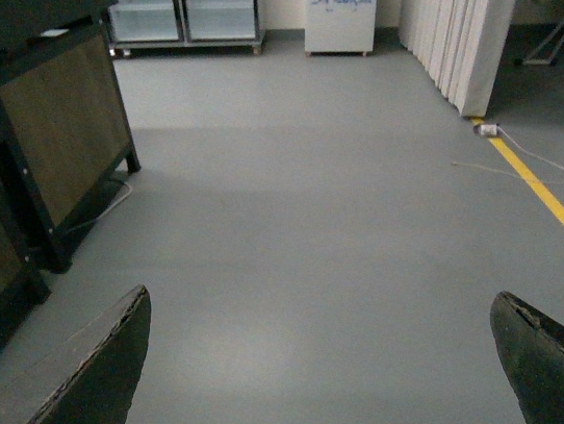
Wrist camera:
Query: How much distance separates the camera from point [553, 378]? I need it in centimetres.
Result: Point [553, 378] sits about 7.9 centimetres away.
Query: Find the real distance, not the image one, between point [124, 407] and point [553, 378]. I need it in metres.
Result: Somewhere around 0.086 metres.
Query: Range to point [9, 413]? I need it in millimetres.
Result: It's 62 millimetres away.
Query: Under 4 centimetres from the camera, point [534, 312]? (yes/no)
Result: No.
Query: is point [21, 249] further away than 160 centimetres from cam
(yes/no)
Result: No.
